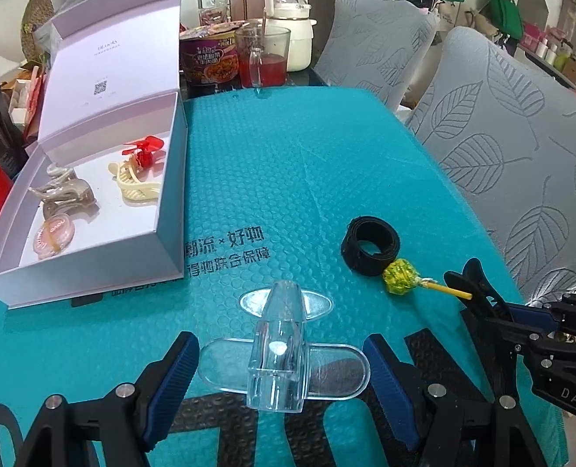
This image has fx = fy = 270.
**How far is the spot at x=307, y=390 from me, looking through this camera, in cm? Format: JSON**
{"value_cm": 9.8}

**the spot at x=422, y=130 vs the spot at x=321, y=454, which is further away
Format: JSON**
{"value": "spot at x=422, y=130"}

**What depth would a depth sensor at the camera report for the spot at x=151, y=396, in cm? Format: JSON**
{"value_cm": 6.3}

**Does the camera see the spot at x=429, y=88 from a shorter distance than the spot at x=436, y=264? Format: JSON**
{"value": false}

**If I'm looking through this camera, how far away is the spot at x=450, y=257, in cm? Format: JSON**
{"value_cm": 21.6}

